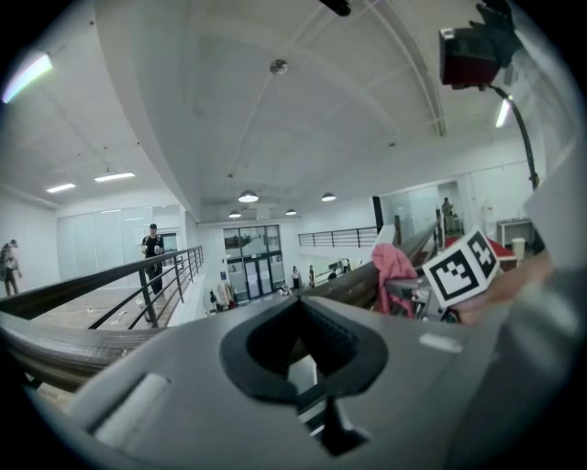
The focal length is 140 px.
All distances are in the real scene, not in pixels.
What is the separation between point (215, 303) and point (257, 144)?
7.19 metres

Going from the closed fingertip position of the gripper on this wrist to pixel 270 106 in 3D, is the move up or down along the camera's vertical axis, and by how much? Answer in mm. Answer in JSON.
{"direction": "up", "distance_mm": 2444}

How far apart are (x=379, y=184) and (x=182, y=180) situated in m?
5.60

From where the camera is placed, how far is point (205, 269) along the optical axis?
176.33 inches

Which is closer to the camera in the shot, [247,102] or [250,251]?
[247,102]

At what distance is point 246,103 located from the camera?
1996mm

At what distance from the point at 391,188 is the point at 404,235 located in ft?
7.51

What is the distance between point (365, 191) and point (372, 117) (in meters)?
2.75

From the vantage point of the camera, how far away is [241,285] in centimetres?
697.4

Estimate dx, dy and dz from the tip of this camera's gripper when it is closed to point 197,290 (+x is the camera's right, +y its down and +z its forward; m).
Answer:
(-2.000, 1.250, 2.254)

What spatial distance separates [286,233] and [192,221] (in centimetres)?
523.2

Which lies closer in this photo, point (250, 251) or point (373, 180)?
point (373, 180)

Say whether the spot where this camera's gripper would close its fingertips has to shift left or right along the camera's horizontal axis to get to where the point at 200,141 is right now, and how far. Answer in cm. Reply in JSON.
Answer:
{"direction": "left", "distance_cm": 228.0}

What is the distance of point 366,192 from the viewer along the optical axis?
15.668 feet

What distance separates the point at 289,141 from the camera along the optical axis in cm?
342.4

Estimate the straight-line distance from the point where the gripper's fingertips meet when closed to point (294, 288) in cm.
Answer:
890.2

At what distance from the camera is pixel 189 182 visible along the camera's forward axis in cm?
276.5

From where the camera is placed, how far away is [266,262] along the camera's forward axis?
26.196ft

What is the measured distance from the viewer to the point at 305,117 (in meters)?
2.62

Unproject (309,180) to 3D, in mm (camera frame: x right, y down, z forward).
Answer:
(686, -2116, 5984)

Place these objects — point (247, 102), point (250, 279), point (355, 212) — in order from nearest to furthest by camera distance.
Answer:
point (247, 102), point (355, 212), point (250, 279)

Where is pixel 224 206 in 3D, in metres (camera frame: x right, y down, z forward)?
(-3.579, -1.098, 6.583)

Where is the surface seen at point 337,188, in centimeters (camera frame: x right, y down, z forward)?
(192.2, -171.1, 579.7)

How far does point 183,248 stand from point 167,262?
2327 millimetres

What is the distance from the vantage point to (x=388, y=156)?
3.84 metres

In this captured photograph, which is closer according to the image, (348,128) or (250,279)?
(348,128)

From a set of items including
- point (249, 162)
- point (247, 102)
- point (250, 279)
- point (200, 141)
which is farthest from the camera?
point (250, 279)
